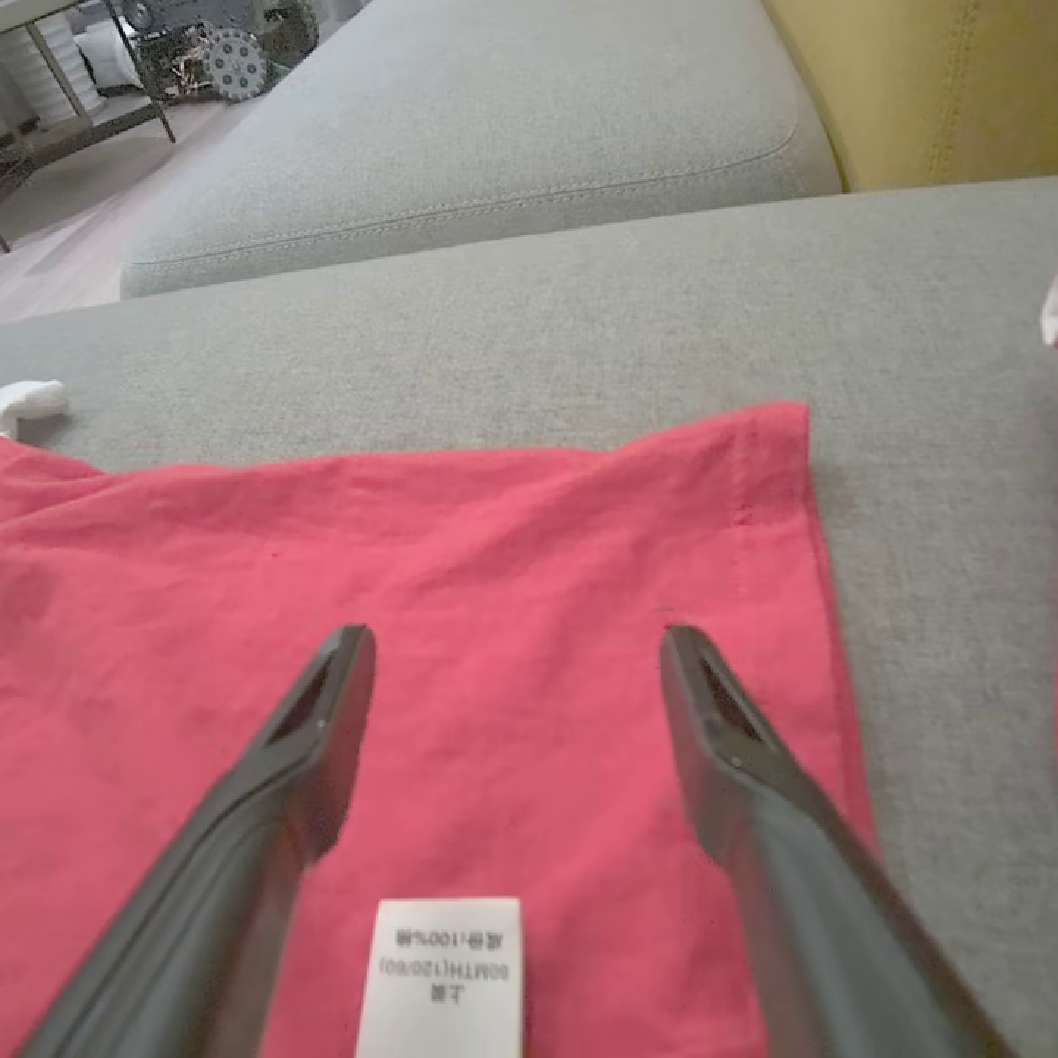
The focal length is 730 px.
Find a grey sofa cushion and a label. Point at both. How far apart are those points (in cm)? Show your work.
Grey sofa cushion: at (484, 119), depth: about 51.8 cm
Label: at (444, 982), depth: about 11.9 cm
Difference across the image: about 40.2 cm
Depth difference = 51.8 - 11.9 = 39.9 cm
Total distance = sqrt(difference across the image^2 + depth difference^2) = sqrt(40.2^2 + 39.9^2) = 56.6 cm
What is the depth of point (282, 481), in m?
0.20
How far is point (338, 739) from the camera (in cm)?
8.8
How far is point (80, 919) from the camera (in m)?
0.15
